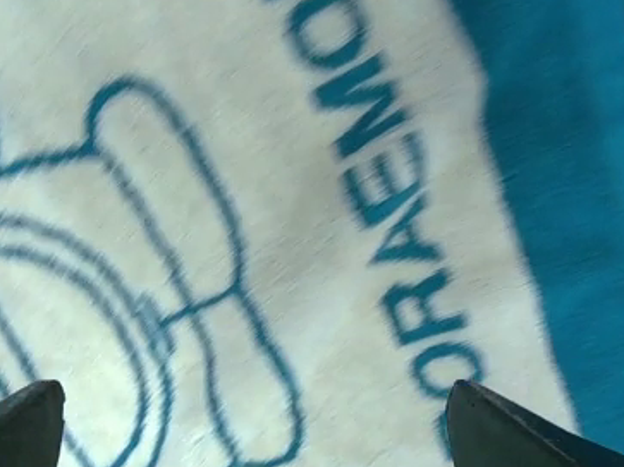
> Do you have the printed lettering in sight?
yep
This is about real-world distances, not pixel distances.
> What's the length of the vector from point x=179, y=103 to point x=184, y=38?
Somewhere around 0.021 meters.
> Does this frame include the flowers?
nope
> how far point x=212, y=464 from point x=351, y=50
Roughly 0.166 meters in a straight line.
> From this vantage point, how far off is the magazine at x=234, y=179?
No magazine in view, so I can't say.
